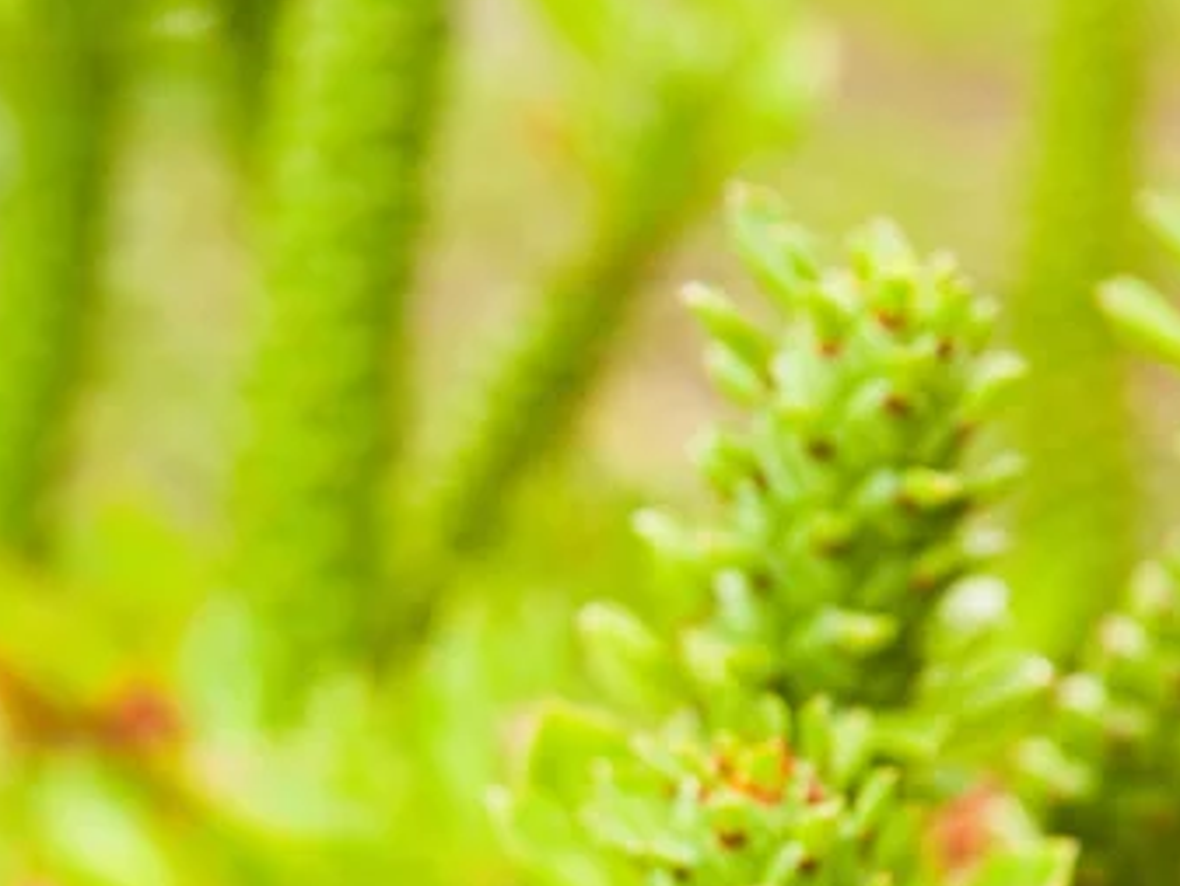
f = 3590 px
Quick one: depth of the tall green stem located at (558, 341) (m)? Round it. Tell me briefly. 0.59 m from the camera.
